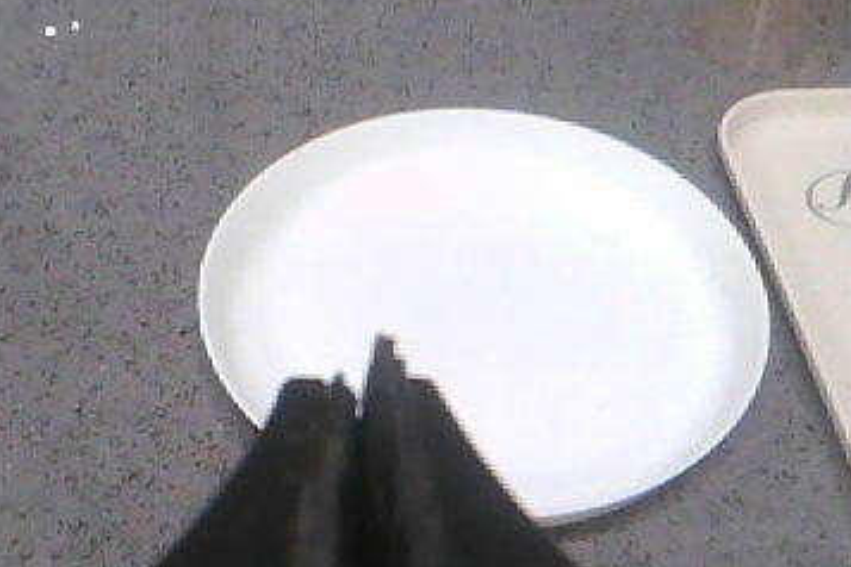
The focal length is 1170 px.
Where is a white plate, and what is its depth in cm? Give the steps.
Pixel: (544, 270)
Opposite edges: (230, 209), (755, 391)
Size in pixels = sqrt((755 - 230)^2 + (391 - 209)^2) = 556 px
True size: about 18.4 cm
Depth = focal length * true size / size in pixels = 1170 * 18.4 / 556 = 38.7 cm
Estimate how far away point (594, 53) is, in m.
0.52
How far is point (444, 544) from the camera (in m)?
0.08
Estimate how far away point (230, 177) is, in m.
0.46
